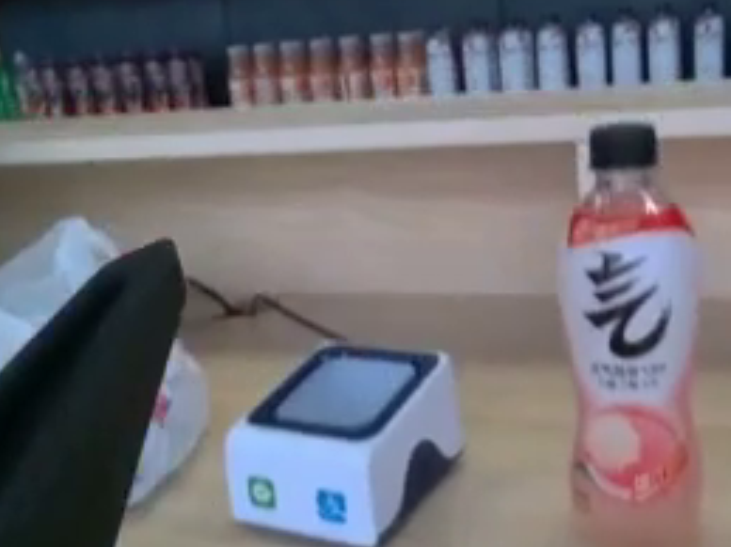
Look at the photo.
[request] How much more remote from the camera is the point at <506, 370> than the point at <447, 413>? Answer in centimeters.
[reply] 12.2 cm
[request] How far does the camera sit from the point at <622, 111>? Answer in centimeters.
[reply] 61.3 cm
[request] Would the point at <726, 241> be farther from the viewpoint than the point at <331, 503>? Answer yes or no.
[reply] yes
